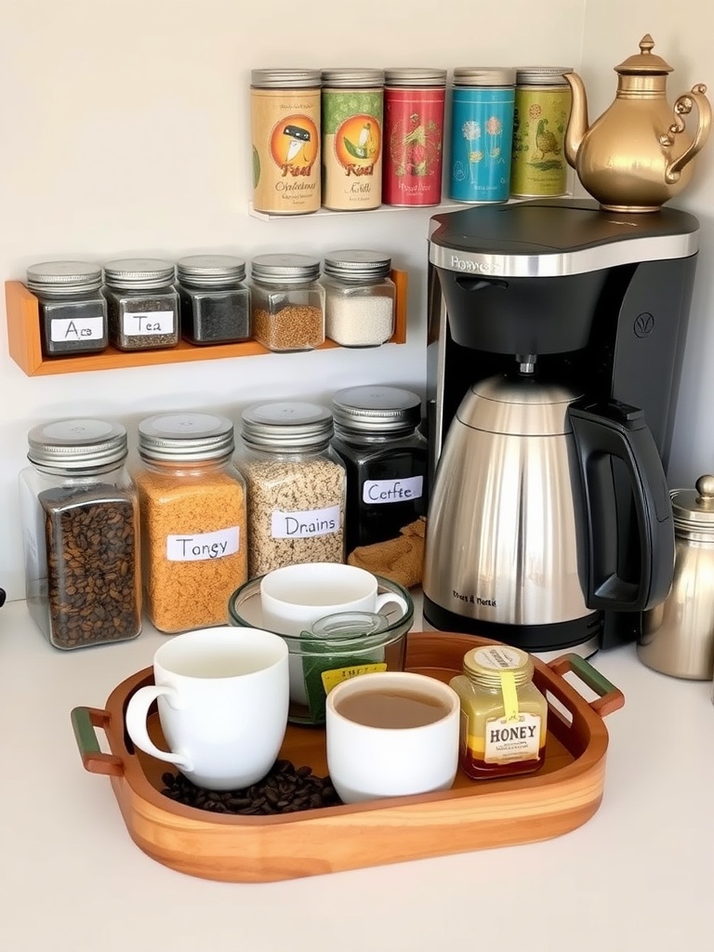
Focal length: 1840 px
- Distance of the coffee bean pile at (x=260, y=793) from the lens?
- 130 centimetres
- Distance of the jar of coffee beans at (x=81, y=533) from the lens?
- 150 centimetres
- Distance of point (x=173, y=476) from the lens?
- 156 centimetres
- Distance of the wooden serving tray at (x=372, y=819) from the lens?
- 125 centimetres
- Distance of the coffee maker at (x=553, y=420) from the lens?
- 145 centimetres
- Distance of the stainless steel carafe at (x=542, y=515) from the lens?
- 145 centimetres
